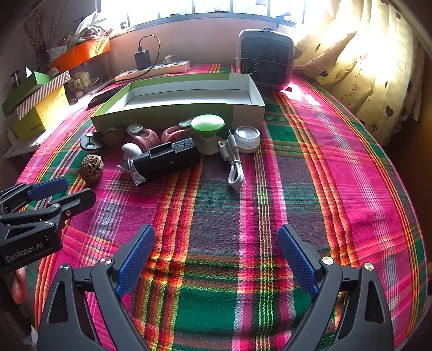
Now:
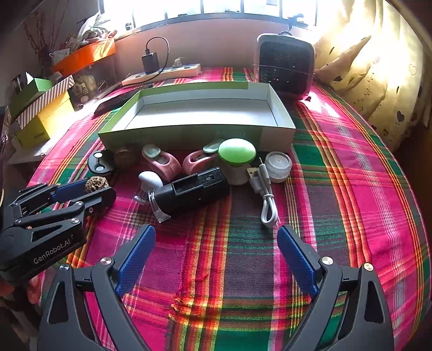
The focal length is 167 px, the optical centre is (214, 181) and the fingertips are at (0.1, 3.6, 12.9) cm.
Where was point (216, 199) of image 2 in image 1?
[189, 166]
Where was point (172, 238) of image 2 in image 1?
[146, 198]
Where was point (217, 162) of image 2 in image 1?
[190, 135]
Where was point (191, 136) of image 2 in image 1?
[171, 116]
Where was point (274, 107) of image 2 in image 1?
[252, 94]
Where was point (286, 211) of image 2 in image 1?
[254, 177]
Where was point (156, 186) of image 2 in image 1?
[135, 154]
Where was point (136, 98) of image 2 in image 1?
[126, 89]
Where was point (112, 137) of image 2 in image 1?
[102, 119]
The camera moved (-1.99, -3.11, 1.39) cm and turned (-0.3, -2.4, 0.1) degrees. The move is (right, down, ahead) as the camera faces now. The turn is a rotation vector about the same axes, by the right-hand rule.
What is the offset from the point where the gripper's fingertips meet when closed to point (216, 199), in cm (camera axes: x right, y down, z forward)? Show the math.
Same point in image 1: (189, 166)
Lens distortion: small
With the camera's turn undone = (189, 166) rotated by (0.3, 2.4, -0.1) degrees = (196, 165)
Parallax in y = 165 - 199 = -34 px
Pixels from centre = 165 - 181 = -16 px
Depth = (focal length * move down - pixels from centre * move ahead) / parallax = (167 * (-3.11) - (-16) * 1.39) / (-34) = (-519.37 - (-22.24)) / (-34) = -497.13 / (-34) = 14.6 cm
Right of the camera = (x - centre x) * depth / focal length = (216 - 214) * 14.6 / 167 = 0.2 cm
Down from the camera = (y - centre y) * depth / focal length = (199 - 181) * 14.6 / 167 = 1.6 cm
From the fingertips = (right, down, depth) - fingertips = (0.2, 1.6, 14.6) - (0.1, 3.6, 12.9) = (0.1, -2.0, 1.7) cm
Would closing now pinch that exact spot? no
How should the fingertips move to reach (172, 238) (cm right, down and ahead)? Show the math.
Same point in image 1: (146, 198)
Lens distortion: small
With the camera's turn undone = (146, 198) rotated by (0.3, 2.4, -0.1) degrees = (154, 197)
Parallax in y = 197 - 238 = -41 px
Pixels from centre = 197 - 181 = 16 px
Depth = (focal length * move down - pixels from centre * move ahead) / parallax = (167 * (-3.11) - 16 * 1.39) / (-41) = (-519.37 - 22.24) / (-41) = -541.61 / (-41) = 13.2 cm
Right of the camera ~ -3.5 cm
Down from the camera ~ 4.9 cm
From the fingertips = (right, down, depth) - fingertips = (-3.5, 4.9, 13.2) - (0.1, 3.6, 12.9) = (-3.6, 1.3, 0.3) cm
Would closing now pinch that exact spot? maybe
